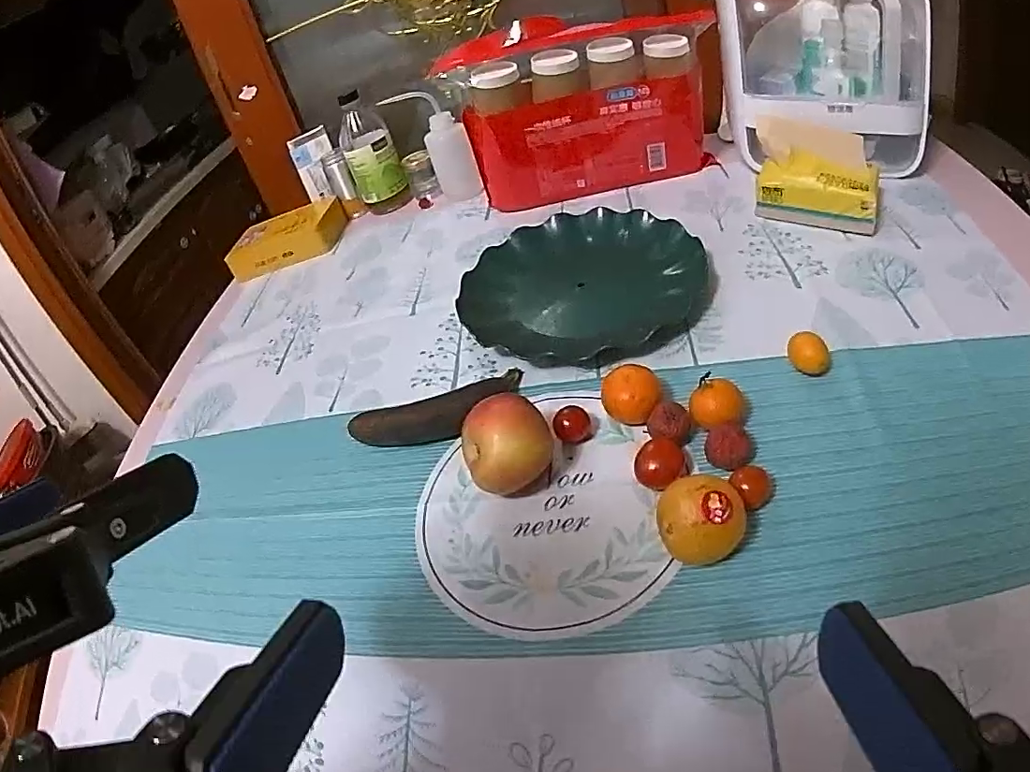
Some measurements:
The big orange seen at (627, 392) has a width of 4.2 cm.
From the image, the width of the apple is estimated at 6.2 cm.
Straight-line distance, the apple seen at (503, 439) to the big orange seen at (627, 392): 9.7 cm.
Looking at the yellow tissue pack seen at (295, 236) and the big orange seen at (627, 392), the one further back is the yellow tissue pack.
